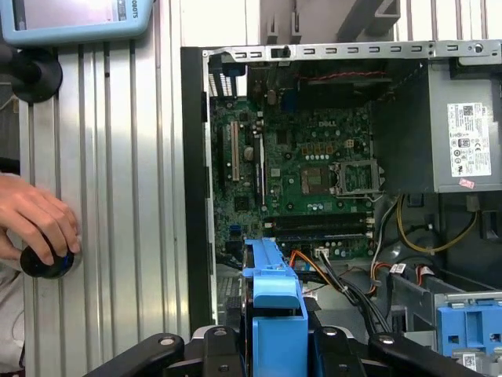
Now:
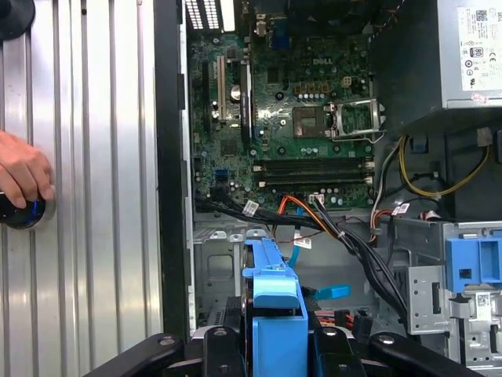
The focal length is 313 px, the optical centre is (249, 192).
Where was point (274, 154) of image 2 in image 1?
[283, 209]
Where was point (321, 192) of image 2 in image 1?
[326, 246]
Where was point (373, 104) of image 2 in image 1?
[373, 166]
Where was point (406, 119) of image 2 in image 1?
[403, 188]
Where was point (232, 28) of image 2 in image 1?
[244, 94]
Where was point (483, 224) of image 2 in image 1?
[469, 295]
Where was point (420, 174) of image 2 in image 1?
[416, 226]
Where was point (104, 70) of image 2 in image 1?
[126, 130]
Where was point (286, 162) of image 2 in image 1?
[294, 217]
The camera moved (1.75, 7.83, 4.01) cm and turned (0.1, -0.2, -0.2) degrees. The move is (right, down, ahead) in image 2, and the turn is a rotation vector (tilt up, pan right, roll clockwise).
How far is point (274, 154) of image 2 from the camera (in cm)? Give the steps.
Match in image 1: (283, 209)
Lens distortion: small
Without the rotation = (283, 209) rotated by (-0.1, 0.2, 0.2) degrees = (284, 210)
Shift in y = 210 - 154 = 56 px
Pixels from centre = 210 - 192 = 18 px
Depth = (focal length * move down - pixels from centre * move ahead) / shift = (313 * 7.83 - 18 * 4.01) / 56 = (2450.79 - 72.18) / 56 = 2378.61 / 56 = 42.5 cm
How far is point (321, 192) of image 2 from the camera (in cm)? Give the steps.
Match in image 1: (326, 246)
Lens distortion: small
Without the rotation = (326, 246) rotated by (-0.1, 0.2, 0.2) degrees = (327, 247)
Shift in y = 247 - 192 = 55 px
Pixels from centre = 247 - 192 = 55 px
Depth = (focal length * move down - pixels from centre * move ahead) / shift = (313 * 7.83 - 55 * 4.01) / 55 = (2450.79 - 220.55) / 55 = 2230.24 / 55 = 40.5 cm
